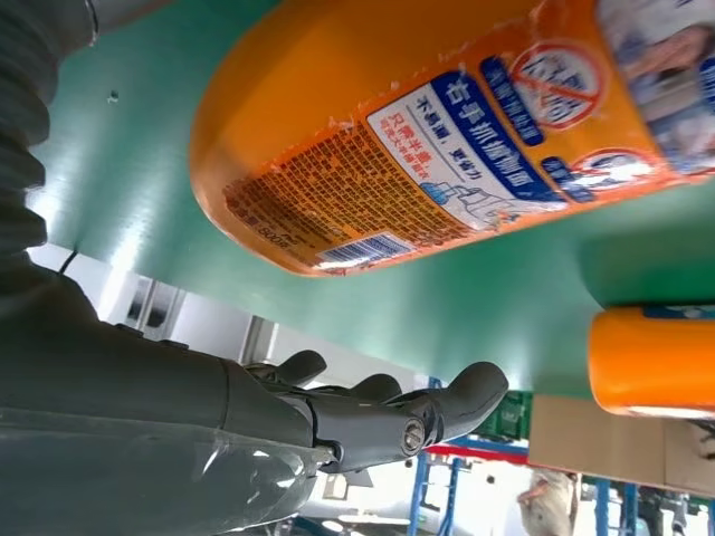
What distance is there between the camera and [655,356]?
0.954 feet

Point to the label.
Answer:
(429, 156)

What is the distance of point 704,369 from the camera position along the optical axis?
10.74 inches

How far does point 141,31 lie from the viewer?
0.630 ft

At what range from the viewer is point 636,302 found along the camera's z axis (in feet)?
1.02

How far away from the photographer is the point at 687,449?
2.015ft

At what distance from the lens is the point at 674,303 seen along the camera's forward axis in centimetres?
30.2

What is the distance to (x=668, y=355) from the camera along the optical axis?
28.6 centimetres
